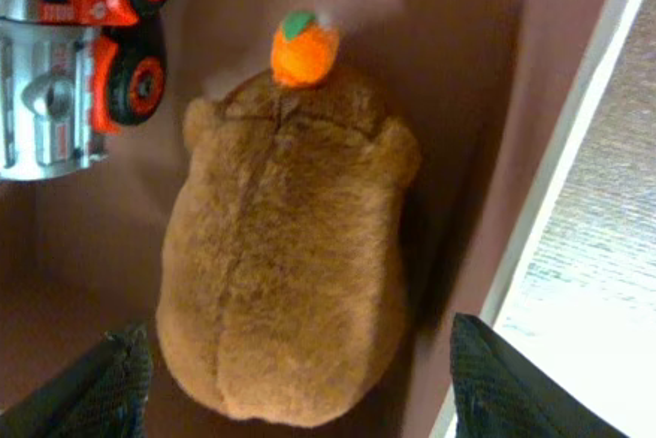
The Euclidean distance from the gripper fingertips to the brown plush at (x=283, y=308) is 3.7 cm.
